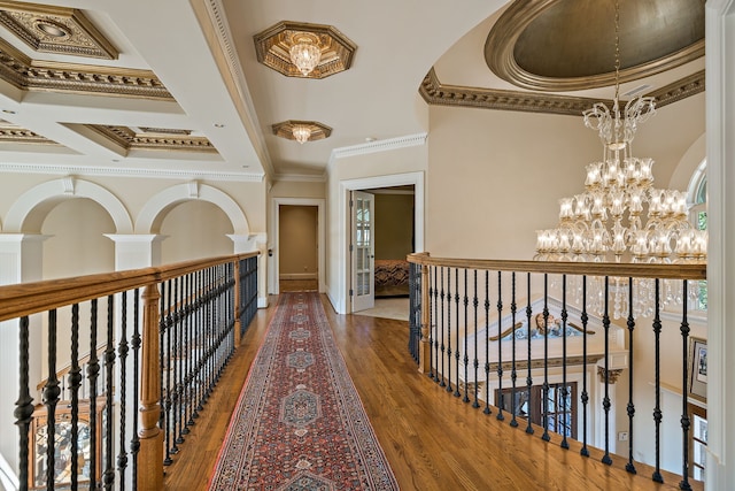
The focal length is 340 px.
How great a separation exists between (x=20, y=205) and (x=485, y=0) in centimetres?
706

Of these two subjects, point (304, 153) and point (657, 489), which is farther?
point (304, 153)

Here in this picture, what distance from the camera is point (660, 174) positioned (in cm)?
465

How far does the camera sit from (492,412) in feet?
7.29

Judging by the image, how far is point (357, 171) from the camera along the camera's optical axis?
5.12 m

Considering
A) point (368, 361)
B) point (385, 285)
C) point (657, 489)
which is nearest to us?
point (657, 489)

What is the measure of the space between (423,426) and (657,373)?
1.20 metres

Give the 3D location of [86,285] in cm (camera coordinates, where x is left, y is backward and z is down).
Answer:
(83, -100, 12)

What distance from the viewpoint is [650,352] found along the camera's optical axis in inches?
182

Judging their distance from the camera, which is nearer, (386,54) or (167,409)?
(167,409)

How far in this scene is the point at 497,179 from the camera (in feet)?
14.8

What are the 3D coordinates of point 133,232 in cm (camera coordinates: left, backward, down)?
(391, -565, -21)

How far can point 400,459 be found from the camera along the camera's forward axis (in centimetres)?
171

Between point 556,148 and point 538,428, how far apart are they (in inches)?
154

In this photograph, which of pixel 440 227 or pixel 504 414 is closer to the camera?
pixel 504 414

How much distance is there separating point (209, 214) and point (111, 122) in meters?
4.48

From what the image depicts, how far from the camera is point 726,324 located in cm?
125

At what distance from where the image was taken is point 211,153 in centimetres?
522

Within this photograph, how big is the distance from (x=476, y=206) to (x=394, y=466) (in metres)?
3.47

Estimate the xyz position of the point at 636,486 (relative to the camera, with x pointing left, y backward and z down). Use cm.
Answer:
(-119, -149, 107)

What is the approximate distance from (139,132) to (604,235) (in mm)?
5954

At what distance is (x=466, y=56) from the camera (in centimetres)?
352

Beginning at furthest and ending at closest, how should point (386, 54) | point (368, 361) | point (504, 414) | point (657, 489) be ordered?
point (368, 361), point (386, 54), point (504, 414), point (657, 489)
